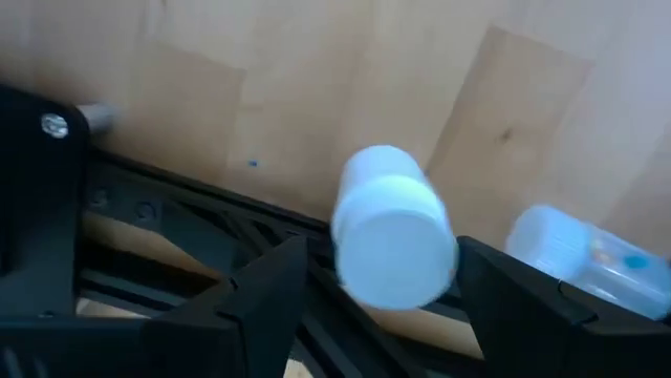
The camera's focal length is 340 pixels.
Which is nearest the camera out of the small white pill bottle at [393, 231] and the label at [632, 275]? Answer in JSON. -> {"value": "small white pill bottle"}
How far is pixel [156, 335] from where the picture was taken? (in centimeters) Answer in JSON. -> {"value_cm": 3.7}
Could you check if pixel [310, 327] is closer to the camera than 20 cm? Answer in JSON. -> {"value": true}
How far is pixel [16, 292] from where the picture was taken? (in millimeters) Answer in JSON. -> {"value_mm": 166}
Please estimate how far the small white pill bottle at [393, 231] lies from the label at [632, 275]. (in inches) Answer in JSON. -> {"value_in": 6.2}
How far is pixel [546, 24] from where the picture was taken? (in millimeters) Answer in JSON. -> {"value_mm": 143}
